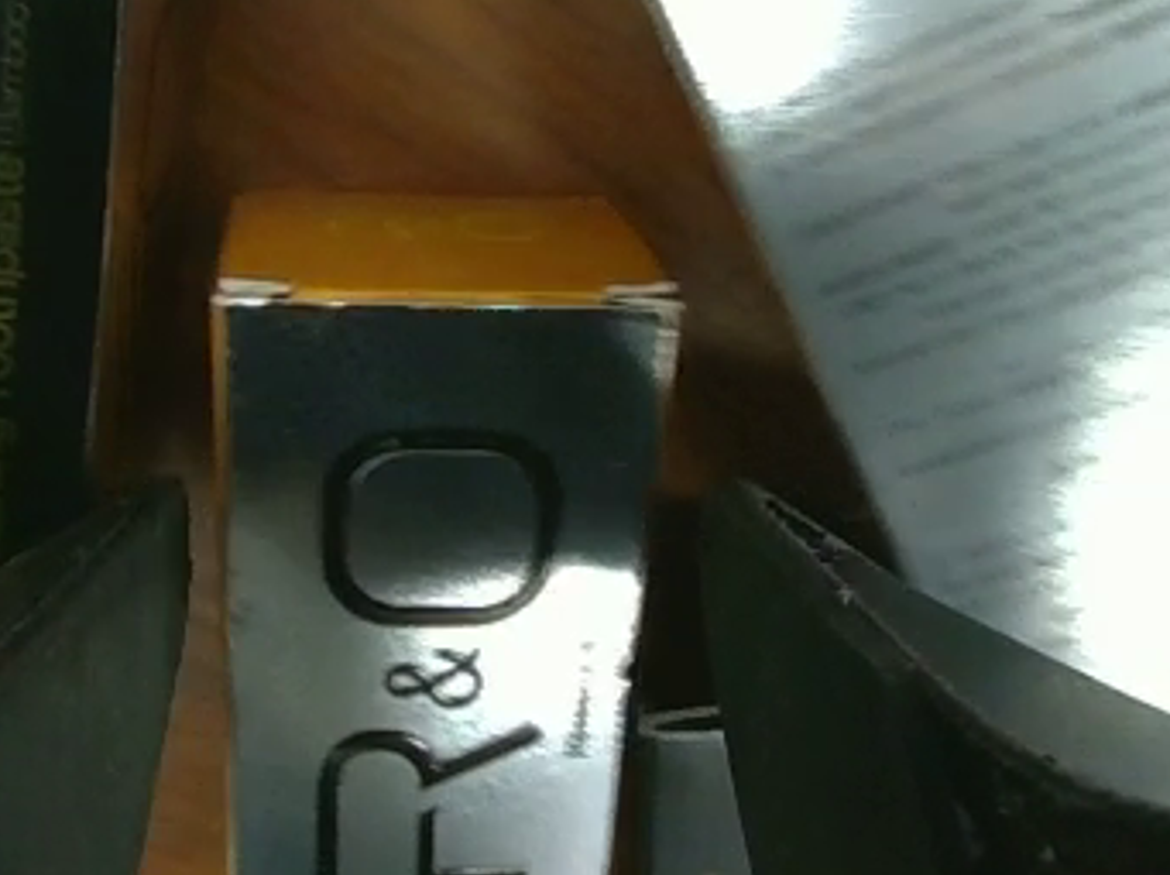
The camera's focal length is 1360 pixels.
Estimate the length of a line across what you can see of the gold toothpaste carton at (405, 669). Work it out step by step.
True span ≈ 4.5 cm
Endpoints: (231, 669), (626, 669)
Span in the image = 626 - 231 = 395 px
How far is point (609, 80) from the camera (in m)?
0.170
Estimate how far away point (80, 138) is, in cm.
11.9
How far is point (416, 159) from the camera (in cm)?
17.2
